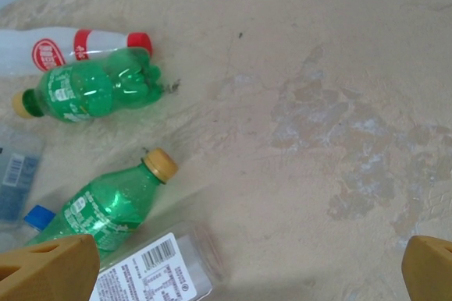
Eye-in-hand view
The forward offset of the green bottle at x=83, y=90 from the gripper's fingertips along the approach axis is 0.216 m.
The forward offset of the white bottle at x=32, y=51 from the gripper's fingertips along the approach axis is 0.277 m.
Judging by the wrist camera, the tool tip reaches alignment with the red cap at x=137, y=39 by moving up.
Relative to my fingers, the yellow cap at x=157, y=160 is on my left.
